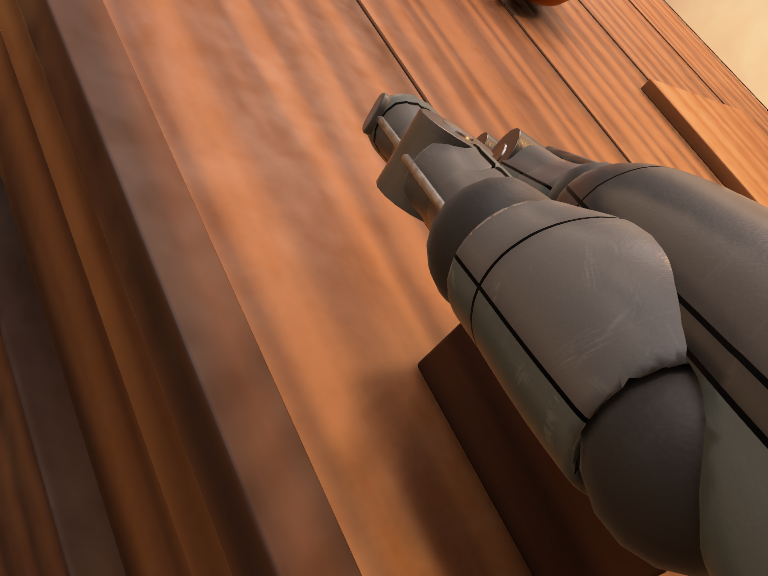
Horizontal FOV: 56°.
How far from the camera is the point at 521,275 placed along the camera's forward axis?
107mm

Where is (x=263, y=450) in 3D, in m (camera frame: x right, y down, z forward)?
(-0.040, 0.054, 0.240)

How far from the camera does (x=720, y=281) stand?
8.8 centimetres

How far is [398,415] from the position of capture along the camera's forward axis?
1.079 ft

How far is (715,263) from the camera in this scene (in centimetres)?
9.1

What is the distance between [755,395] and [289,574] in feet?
0.575

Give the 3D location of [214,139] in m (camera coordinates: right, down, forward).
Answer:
(-0.089, -0.078, 0.380)

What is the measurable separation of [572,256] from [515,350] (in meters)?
0.016

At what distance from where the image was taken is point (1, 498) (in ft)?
1.315

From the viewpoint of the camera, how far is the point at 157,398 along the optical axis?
0.971ft

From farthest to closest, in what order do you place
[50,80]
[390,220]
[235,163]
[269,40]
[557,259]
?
[269,40]
[390,220]
[235,163]
[50,80]
[557,259]

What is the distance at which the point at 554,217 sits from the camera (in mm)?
114

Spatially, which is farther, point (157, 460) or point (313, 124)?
point (313, 124)

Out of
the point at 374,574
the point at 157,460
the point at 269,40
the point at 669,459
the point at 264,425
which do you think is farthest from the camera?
the point at 269,40

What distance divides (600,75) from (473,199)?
84.5cm

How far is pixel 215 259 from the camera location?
0.282 metres

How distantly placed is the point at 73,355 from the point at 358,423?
170mm

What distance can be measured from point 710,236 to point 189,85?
352 mm

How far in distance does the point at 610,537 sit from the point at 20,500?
0.294 metres

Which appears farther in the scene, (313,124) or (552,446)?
(313,124)

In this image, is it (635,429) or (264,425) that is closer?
(635,429)

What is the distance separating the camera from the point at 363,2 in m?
0.612

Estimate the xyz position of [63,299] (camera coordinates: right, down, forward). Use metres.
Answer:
(-0.172, 0.006, 0.390)
